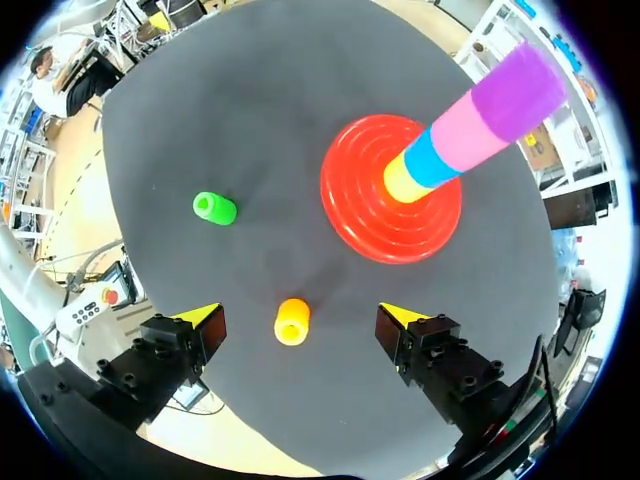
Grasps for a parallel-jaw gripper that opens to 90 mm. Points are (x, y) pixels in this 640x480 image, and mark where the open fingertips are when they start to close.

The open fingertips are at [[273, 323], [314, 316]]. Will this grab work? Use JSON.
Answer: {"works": true}

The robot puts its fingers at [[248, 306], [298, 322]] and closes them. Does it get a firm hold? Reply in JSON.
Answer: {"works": false, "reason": "finger_hits_object"}

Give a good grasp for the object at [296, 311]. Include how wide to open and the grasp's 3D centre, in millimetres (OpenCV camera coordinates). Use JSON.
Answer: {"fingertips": [[268, 310], [319, 324]], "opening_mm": 50, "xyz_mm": [-14, 79, 187]}

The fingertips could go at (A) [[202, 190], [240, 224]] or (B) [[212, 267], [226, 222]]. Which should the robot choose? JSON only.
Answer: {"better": "A", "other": "finger_hits_object"}

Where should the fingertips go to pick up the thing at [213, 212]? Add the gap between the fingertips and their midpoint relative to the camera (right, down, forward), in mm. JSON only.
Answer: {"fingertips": [[210, 232], [227, 188]], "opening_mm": 47, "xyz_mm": [-88, -24, 196]}

